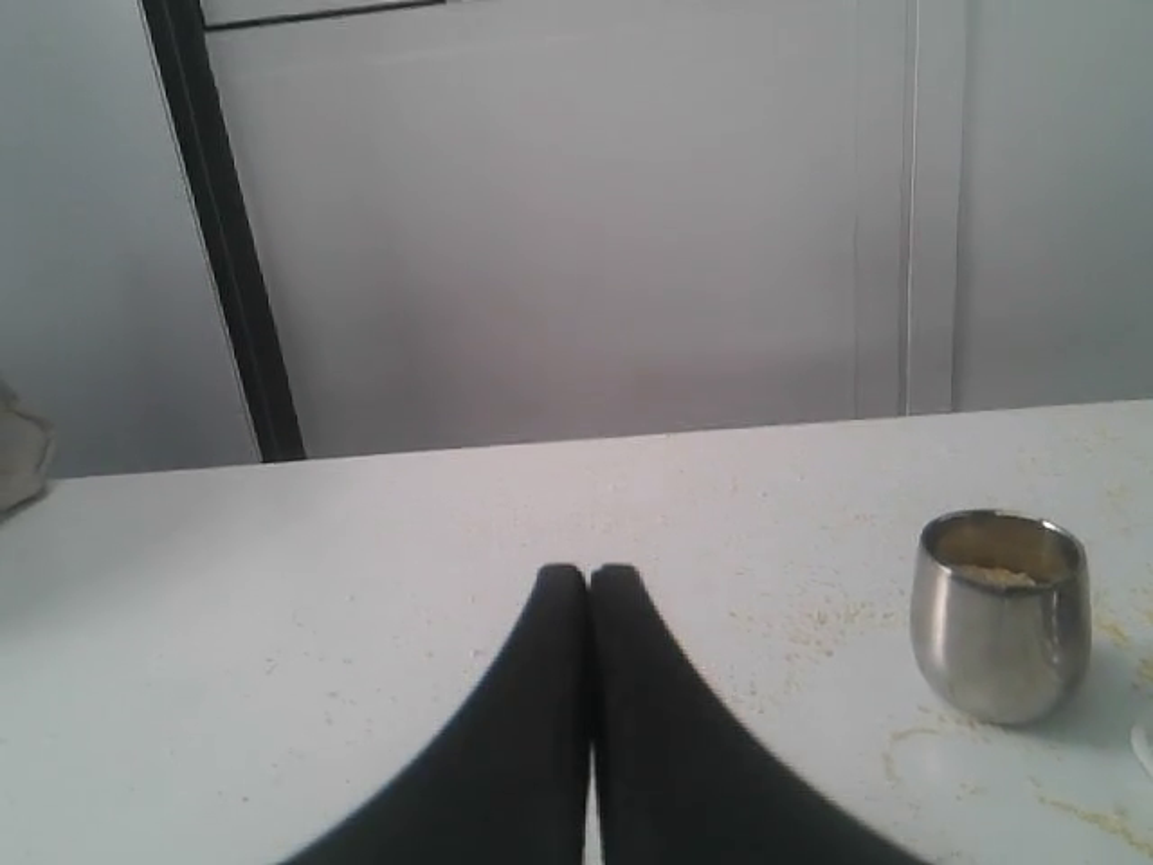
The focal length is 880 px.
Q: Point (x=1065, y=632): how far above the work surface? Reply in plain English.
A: Its height is 5.3 cm.
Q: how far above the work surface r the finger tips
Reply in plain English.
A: I'd estimate 22.6 cm.
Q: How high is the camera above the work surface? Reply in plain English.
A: It's 29.7 cm up.
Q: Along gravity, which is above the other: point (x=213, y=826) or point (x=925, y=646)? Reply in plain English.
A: It's point (x=925, y=646).
